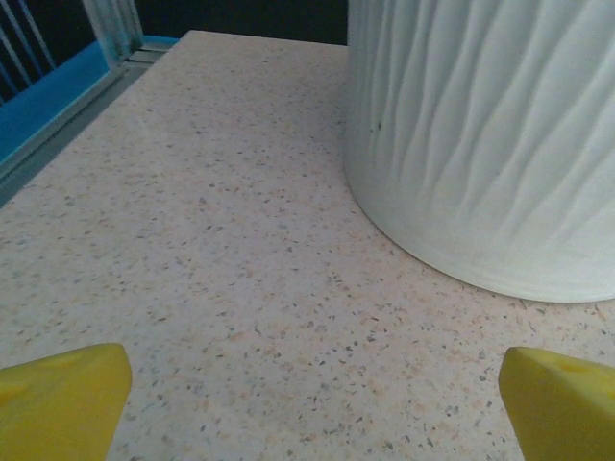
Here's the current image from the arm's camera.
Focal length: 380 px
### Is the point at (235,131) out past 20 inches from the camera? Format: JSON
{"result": false}

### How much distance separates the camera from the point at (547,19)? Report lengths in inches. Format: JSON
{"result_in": 4.3}

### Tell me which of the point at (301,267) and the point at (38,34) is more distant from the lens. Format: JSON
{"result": "point at (38,34)"}

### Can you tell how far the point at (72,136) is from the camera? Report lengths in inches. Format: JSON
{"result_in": 11.8}

